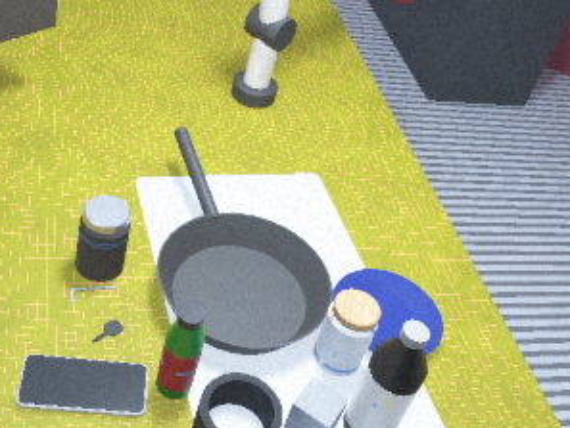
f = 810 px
Q1. camera to the bottle seen at (181, 352) distance pls
[millimetres] Answer in a sentence.
A1. Seen from the camera, the bottle seen at (181, 352) lies at a depth of 915 millimetres.

Q2. Is the gap between the camera and the block seen at (315, 413) smaller than 600 millimetres?
A2. nope

Q3. What's the z-distance of point (2, 58) from the camera (millimetres)? Answer in a sentence.
A3. From where the picture was taken, point (2, 58) is about 1388 millimetres away.

Q4. Estimate how far from the lens the pan seen at (242, 273) is. [millimetres] Answer in a sentence.
A4. The pan seen at (242, 273) has a depth from the camera of 1143 millimetres.

Q5. Distance, the block seen at (315, 413) to the bottle seen at (181, 352) (millimetres)? Answer in a sentence.
A5. distance from the block seen at (315, 413) to the bottle seen at (181, 352) is roughly 170 millimetres

Q6. What's the camera depth reading for point (66, 409) (millimetres)? Answer in a sentence.
A6. From where the picture was taken, point (66, 409) is about 922 millimetres away.

Q7. Depth reading at point (457, 242) (millimetres)? Answer in a sentence.
A7. The distance from the camera to point (457, 242) is 1313 millimetres.

